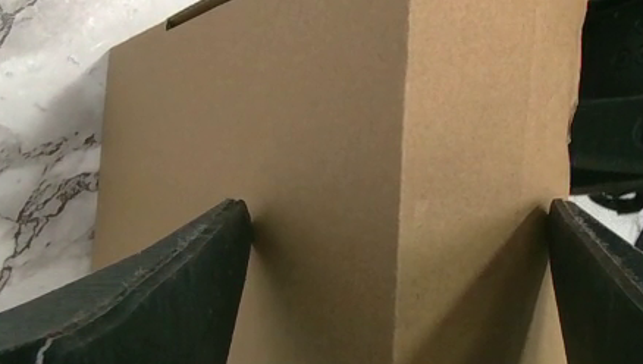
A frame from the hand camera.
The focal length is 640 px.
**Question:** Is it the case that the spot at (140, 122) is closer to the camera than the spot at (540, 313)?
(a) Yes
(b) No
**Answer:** b

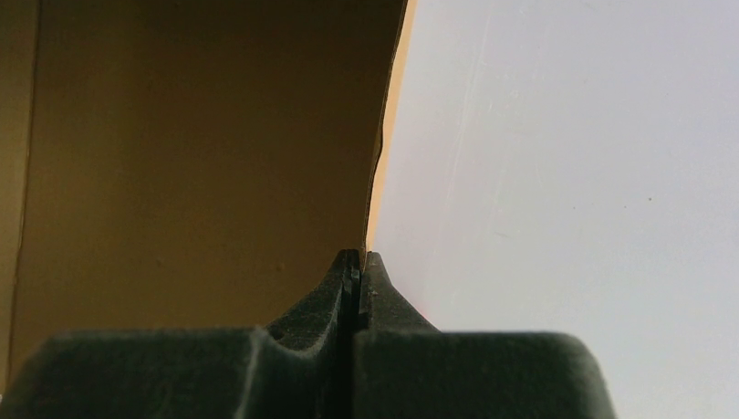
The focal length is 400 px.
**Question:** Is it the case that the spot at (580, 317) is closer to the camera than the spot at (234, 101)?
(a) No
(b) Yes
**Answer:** a

